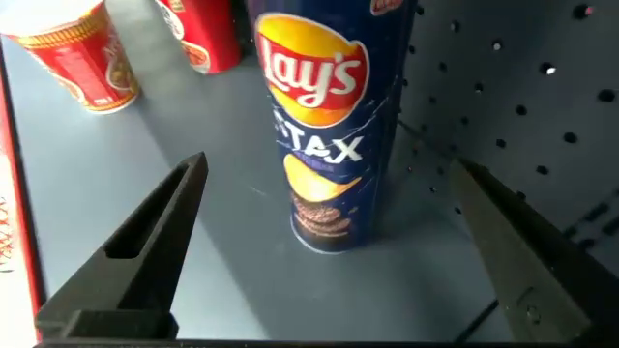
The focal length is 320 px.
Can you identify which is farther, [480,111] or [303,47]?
[480,111]

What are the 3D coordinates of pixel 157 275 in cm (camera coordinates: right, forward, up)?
(-3.9, 8.0, -2.6)

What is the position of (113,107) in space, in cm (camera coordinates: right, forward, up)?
(-22.5, 36.0, 7.5)

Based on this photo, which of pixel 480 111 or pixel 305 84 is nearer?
pixel 305 84

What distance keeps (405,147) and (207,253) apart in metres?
0.190

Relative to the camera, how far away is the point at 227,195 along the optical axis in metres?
0.309

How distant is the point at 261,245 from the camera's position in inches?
10.75

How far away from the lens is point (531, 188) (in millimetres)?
190

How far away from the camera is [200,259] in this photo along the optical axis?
0.268 m

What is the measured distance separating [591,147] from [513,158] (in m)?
0.040

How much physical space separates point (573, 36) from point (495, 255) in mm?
111

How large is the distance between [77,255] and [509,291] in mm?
327

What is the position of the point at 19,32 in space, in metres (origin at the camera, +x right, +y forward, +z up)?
(-0.253, 0.274, 0.123)

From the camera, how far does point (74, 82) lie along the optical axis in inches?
12.51

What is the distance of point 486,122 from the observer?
192 mm

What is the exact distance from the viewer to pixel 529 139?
0.176m

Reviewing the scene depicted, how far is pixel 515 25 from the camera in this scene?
15.2cm

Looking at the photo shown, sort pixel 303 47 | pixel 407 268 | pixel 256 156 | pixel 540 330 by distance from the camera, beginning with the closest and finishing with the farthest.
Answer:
1. pixel 540 330
2. pixel 303 47
3. pixel 407 268
4. pixel 256 156

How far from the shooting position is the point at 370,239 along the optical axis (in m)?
0.267

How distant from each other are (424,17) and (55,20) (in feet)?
1.011

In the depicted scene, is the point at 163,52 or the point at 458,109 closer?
the point at 458,109

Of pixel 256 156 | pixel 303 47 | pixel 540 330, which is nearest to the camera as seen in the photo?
pixel 540 330

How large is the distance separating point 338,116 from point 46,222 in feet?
1.066
